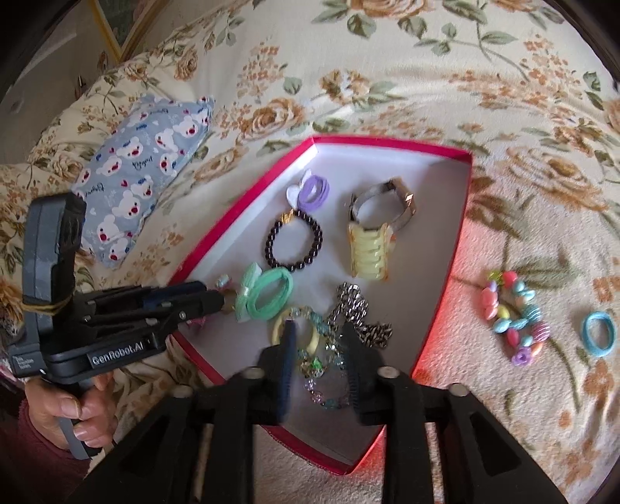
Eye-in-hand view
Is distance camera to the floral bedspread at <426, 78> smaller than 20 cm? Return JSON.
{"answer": false}
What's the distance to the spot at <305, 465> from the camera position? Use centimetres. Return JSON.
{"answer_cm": 10.3}
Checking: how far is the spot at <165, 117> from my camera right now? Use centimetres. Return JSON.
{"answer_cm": 47.2}
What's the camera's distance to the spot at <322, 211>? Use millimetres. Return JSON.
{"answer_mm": 231}
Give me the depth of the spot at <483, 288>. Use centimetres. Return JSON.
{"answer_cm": 13.3}
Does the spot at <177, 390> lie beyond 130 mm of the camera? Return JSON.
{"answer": false}
